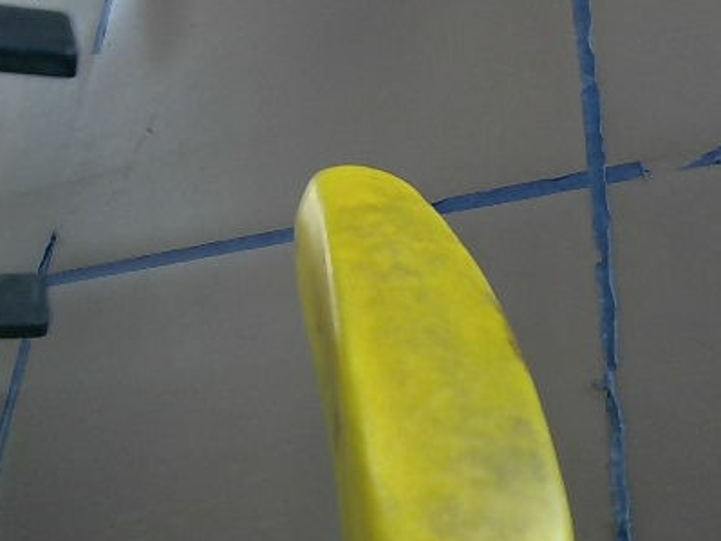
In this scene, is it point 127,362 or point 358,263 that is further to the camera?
point 127,362

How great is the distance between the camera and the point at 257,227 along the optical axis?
527 millimetres

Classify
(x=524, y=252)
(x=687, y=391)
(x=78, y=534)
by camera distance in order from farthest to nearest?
(x=78, y=534) > (x=524, y=252) > (x=687, y=391)

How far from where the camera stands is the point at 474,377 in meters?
0.132

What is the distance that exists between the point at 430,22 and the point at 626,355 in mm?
253

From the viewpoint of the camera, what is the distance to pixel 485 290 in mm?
150

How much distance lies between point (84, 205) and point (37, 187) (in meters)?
0.063

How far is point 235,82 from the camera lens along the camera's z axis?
0.591 m

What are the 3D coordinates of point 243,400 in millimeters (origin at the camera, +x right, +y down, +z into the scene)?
(-67, 74, 480)

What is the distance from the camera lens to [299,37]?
1.896 feet

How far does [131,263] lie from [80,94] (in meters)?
0.187

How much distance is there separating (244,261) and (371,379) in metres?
0.398

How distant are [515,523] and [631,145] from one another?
0.347 metres

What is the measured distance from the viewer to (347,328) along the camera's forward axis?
0.139 metres

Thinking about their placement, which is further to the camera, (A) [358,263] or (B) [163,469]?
(B) [163,469]

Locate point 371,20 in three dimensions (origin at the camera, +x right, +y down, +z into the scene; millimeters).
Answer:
(7, -167, 552)

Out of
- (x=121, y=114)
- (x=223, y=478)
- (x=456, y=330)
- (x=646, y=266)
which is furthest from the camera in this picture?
(x=121, y=114)

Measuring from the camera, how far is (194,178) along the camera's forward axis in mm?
573

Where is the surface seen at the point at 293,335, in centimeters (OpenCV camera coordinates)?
(-3.8, 3.7, 48.2)

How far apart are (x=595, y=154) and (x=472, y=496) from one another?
1.140ft

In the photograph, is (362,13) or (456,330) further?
(362,13)

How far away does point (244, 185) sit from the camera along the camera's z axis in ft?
1.797

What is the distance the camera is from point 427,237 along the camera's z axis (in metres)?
0.157
